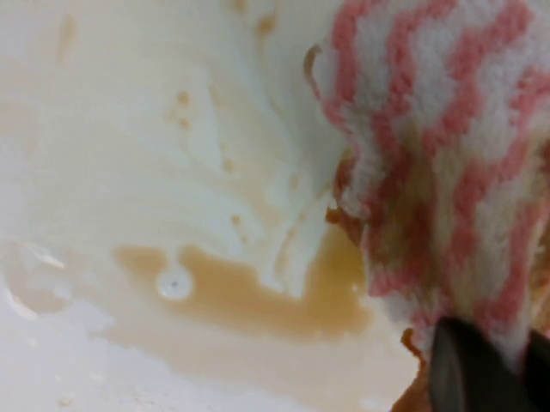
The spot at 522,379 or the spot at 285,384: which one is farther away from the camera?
Probably the spot at 285,384.
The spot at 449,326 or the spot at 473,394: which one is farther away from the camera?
Probably the spot at 449,326.
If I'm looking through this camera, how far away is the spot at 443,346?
4.2 in from the camera.
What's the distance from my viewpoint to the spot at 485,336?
Its depth is about 4.0 in.
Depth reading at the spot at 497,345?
It's about 4.2 in away.
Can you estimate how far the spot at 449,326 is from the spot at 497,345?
The distance is about 0.4 in.
